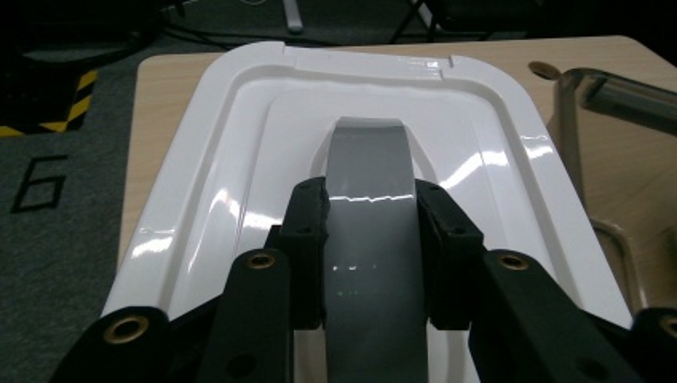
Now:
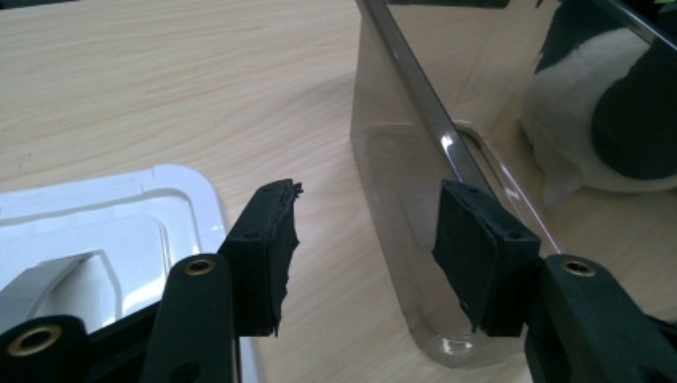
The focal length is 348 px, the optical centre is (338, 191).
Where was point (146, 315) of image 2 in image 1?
on the gripper
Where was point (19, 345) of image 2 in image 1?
on the gripper
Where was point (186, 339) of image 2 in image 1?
on the gripper
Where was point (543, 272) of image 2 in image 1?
on the gripper
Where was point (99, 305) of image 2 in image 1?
hidden
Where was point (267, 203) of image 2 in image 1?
on the gripper
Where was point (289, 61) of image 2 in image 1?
hidden
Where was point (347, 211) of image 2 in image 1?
hidden
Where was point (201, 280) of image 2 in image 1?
on the gripper
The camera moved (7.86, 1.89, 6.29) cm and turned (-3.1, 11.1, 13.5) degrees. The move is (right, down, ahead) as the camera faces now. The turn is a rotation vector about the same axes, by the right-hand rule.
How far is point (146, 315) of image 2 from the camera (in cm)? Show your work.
Match in image 1: it moves with the camera, so can't triangulate
Depth ≈ 6.8 cm
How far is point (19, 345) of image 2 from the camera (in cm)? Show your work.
Match in image 1: it moves with the camera, so can't triangulate
Depth ≈ 5.5 cm
